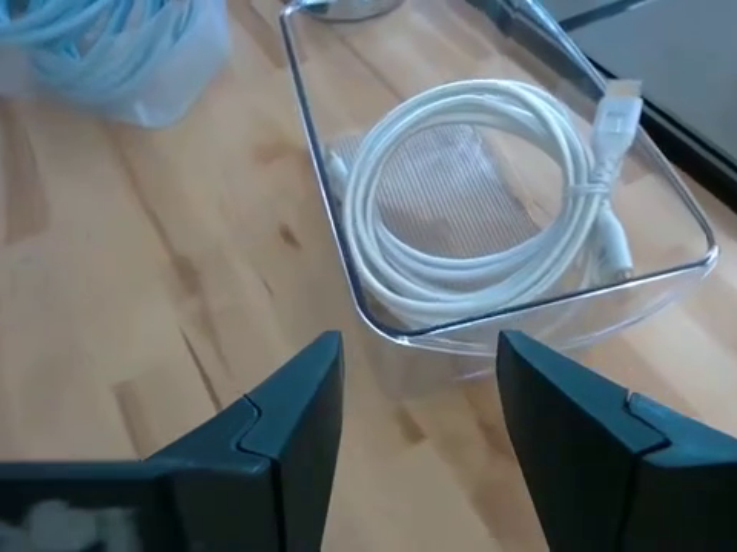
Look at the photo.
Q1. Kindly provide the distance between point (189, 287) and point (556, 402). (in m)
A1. It comes to 0.270 m.

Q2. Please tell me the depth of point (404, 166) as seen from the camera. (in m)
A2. That's 0.362 m.

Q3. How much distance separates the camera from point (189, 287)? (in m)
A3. I'd estimate 0.309 m.

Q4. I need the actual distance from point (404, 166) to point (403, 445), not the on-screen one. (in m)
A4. That's roughly 0.198 m.

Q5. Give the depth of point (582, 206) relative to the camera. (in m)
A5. Close to 0.232 m.

